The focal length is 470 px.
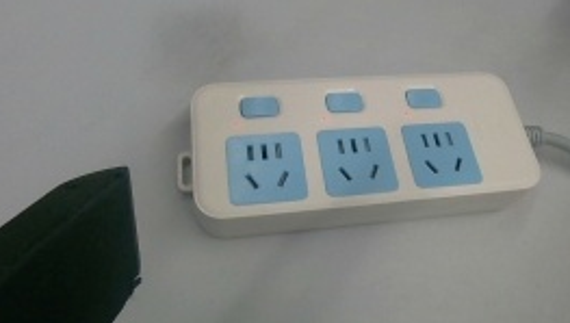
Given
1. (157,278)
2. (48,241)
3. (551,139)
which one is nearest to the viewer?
(48,241)

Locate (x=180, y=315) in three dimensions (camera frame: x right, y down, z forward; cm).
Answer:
(-4.5, 6.8, 21.3)

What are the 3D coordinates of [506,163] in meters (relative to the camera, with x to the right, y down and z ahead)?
(0.108, 0.001, 0.222)

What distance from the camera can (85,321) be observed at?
77mm

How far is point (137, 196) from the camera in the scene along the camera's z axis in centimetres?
23.6

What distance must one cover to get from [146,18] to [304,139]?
0.445 ft

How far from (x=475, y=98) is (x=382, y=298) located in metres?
0.113

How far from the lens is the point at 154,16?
11.35 inches

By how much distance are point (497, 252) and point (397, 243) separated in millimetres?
52

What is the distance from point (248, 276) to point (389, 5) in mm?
198

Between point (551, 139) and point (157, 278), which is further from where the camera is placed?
point (551, 139)

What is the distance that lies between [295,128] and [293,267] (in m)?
0.066

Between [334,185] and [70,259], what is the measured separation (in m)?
0.151

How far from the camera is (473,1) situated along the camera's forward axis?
1.029 feet

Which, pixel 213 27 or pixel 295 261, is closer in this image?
pixel 295 261

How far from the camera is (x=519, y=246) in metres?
0.235

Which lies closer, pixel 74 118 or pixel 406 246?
pixel 406 246

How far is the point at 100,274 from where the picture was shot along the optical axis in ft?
0.264

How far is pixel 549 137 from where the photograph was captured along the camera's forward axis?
24.4 cm

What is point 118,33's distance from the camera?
0.281 m

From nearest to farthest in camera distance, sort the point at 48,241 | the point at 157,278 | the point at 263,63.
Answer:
the point at 48,241 → the point at 157,278 → the point at 263,63

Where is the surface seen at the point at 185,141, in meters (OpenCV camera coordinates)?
(-0.052, -0.010, 0.251)

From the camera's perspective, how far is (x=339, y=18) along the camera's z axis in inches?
11.74
